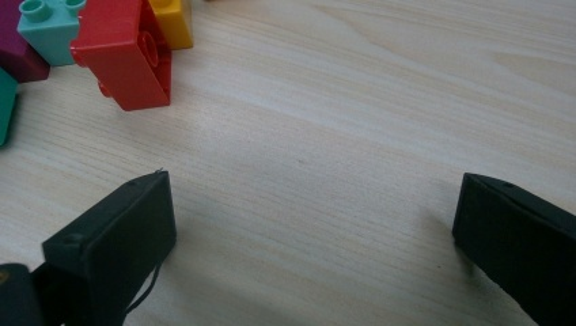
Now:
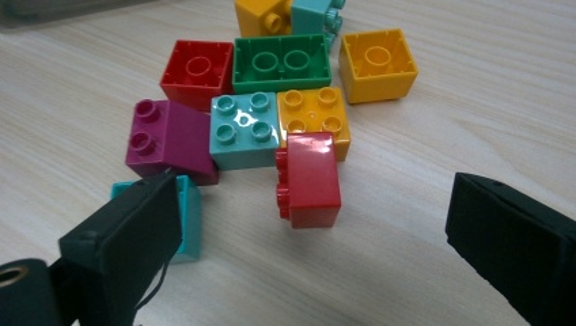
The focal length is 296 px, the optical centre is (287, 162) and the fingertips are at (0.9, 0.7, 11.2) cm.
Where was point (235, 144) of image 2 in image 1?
[49, 20]
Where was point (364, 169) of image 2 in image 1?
[213, 53]
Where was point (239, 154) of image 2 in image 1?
[57, 33]
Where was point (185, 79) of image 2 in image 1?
out of view
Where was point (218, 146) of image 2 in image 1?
[28, 23]
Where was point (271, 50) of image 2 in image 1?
out of view
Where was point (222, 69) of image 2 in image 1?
out of view
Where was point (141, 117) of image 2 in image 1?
out of view
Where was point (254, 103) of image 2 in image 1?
out of view
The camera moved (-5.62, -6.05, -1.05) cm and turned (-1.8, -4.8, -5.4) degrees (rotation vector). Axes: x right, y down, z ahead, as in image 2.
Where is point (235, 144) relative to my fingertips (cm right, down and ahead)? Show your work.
Match in image 1: (49, 20)
Lens distortion: small
With the camera's turn undone = (49, 20) rotated by (1.8, 4.8, 5.4) degrees = (98, -3)
Disparity in y = -3 − 144 = -147 px
Pixels from centre = -3 − 162 = -165 px
Depth = (focal length × move down − pixels from centre × move ahead) ÷ disparity = (296 × (-6.05) − (-165) × (-1.05)) ÷ (-147) = (-1790.8 − 173.25) ÷ (-147) = -1964.05 ÷ (-147) = 13.4 cm
Right of the camera = (x − centre x) × depth ÷ focal length = (235 − 287) × 13.4 ÷ 296 = -2.4 cm
Down from the camera = (y − centre y) × depth ÷ focal length = (144 − 162) × 13.4 ÷ 296 = -0.8 cm
Offset = (right, down, depth) − fingertips = (-2.4, -0.8, 13.4) − (0.9, 0.7, 11.2) = (-3.3, -1.5, 2.2) cm
If I closed now, would that point be between the fingertips? no
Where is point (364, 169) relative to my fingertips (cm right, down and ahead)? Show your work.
Match in image 1: (213, 53)
Lens distortion: small
With the camera's turn undone = (213, 53) rotated by (1.8, 4.8, 5.4) degrees = (249, 39)
Disparity in y = 39 − 169 = -130 px
Pixels from centre = 39 − 162 = -123 px
Depth = (focal length × move down − pixels from centre × move ahead) ÷ disparity = (296 × (-6.05) − (-123) × (-1.05)) ÷ (-130) = (-1790.8 − 129.15) ÷ (-130) = -1919.95 ÷ (-130) = 14.8 cm
Right of the camera = (x − centre x) × depth ÷ focal length = (364 − 287) × 14.8 ÷ 296 = 3.9 cm
Down from the camera = (y − centre y) × depth ÷ focal length = (169 − 162) × 14.8 ÷ 296 = 0.4 cm
Offset = (right, down, depth) − fingertips = (3.9, 0.4, 14.8) − (0.9, 0.7, 11.2) = (3.0, -0.3, 3.6) cm
If I closed now, would that point be between the fingertips? no
